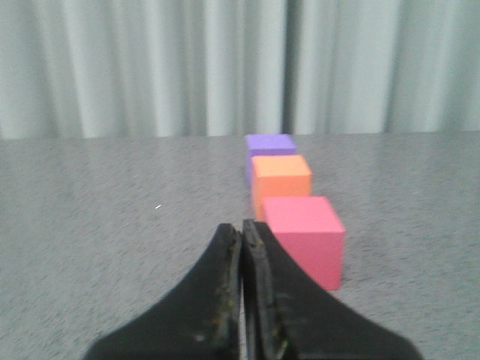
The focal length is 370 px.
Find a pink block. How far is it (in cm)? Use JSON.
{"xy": [305, 224], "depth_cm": 30.8}
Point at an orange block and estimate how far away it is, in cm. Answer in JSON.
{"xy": [283, 175], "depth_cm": 39.8}
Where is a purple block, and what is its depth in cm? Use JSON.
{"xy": [260, 144], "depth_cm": 49.7}
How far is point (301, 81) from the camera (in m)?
0.701
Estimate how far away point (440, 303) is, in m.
0.311
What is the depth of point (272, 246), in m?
0.100
